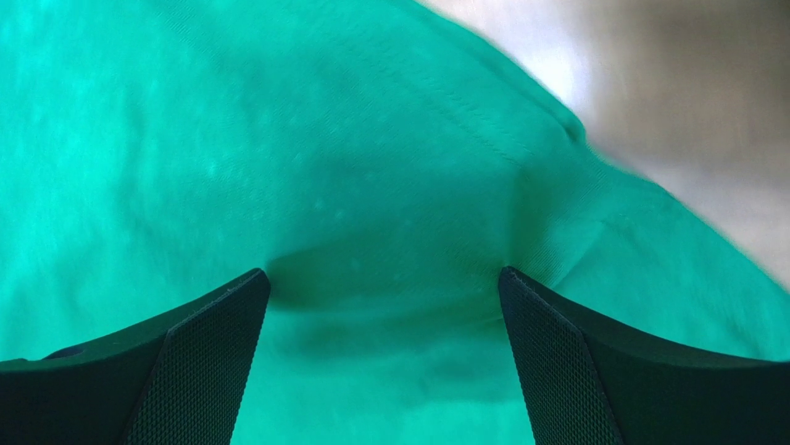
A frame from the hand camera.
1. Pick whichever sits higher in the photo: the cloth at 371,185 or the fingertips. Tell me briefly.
The cloth at 371,185 is higher in the photo.
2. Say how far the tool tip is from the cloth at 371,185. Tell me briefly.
Straight-line range from the fingertips to the cloth at 371,185: 1.4 in.
